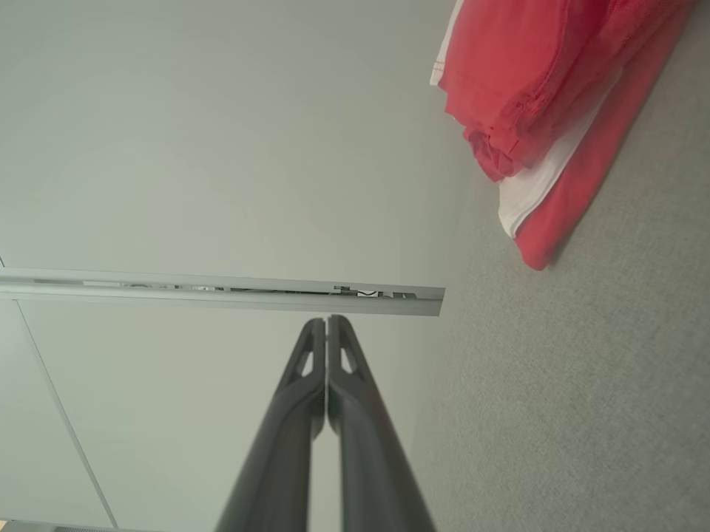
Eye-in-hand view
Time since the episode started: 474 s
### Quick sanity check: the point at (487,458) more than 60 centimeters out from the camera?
No.

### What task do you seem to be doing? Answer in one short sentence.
I seem to be handling or folding laundry on a flat surface.

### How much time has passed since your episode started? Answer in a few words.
474 seconds

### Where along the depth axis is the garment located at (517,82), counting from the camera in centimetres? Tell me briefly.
Looks like 19.5 centimeters.

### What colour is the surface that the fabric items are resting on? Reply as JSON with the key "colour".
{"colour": "grey"}

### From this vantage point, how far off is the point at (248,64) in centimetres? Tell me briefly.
Close to 56.2 centimeters.

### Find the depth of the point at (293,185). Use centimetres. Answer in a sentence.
That's 65.8 centimeters.

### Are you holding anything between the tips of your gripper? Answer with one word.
No

